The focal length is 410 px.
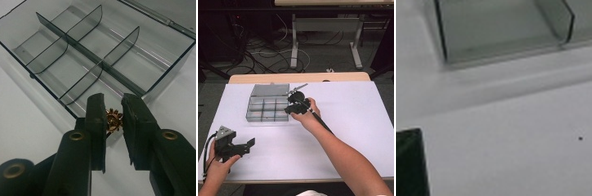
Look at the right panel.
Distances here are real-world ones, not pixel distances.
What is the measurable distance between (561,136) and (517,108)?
2.5 cm

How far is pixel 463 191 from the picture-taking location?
6.52 inches

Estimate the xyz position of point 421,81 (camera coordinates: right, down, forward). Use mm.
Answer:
(-32, -7, 204)

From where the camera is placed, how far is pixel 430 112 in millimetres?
192

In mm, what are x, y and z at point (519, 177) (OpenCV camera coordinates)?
(10, 33, 168)

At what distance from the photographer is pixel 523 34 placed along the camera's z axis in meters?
0.210

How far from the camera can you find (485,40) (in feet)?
0.679

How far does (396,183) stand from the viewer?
0.264 feet

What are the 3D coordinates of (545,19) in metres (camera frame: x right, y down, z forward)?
(0.026, -0.038, 0.206)

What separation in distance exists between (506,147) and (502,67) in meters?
0.049

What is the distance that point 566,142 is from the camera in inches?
7.07

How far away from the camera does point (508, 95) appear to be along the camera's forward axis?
19.8 centimetres

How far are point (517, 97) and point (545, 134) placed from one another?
0.082ft

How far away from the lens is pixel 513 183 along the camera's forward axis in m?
0.167

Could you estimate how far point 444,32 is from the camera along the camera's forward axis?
0.634ft
